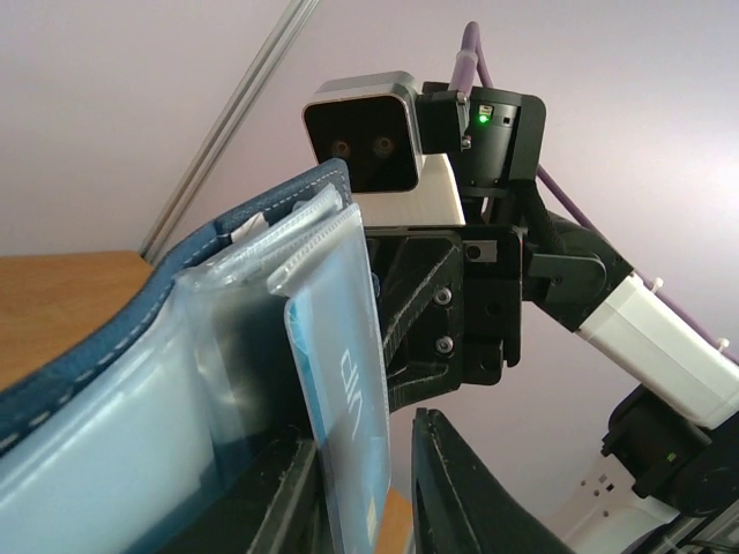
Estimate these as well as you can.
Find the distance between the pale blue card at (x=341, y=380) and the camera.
8.8 centimeters

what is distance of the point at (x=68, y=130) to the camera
59.2 centimeters

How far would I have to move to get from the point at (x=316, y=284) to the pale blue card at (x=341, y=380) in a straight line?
2.1 centimeters

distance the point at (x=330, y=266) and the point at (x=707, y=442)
42.5 centimeters

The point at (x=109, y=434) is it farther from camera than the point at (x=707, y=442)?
no

